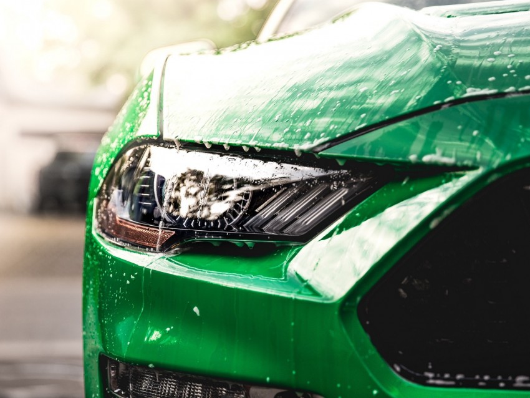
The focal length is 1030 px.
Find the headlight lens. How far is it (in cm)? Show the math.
Location: (222, 197)
Edges: (97, 202), (381, 179)
Size in the image = √((381 − 97)² + (202 − 179)²) = 285 px
Physical size ≈ 48.0 cm
Depth = focal length × physical size ÷ size in the image = 1030 × 48.0 ÷ 285 = 173.5 cm
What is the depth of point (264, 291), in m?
1.607
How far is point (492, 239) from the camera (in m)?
1.599
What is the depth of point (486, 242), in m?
1.601
